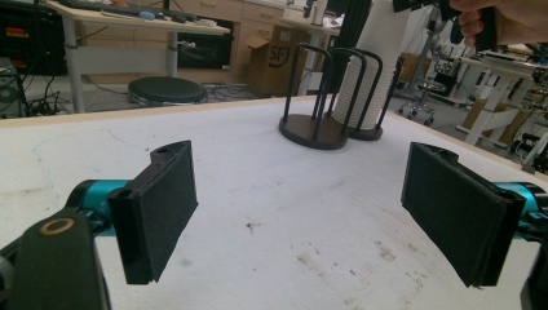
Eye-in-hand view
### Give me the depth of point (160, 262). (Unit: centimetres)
Looks like 7.7 centimetres.

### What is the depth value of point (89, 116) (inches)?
About 13.9 inches.

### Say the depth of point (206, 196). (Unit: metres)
That's 0.257 metres.

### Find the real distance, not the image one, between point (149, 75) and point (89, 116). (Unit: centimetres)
193.6 centimetres

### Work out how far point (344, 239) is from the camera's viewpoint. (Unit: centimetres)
The camera is 24.1 centimetres from point (344, 239).

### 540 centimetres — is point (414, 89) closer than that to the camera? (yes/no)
Yes.

